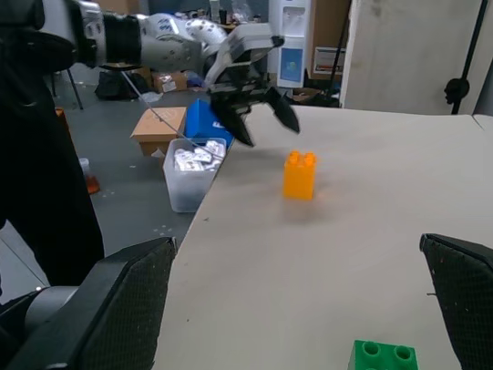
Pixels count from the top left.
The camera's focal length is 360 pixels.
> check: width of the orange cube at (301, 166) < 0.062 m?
yes
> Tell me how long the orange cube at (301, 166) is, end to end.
0.044 m
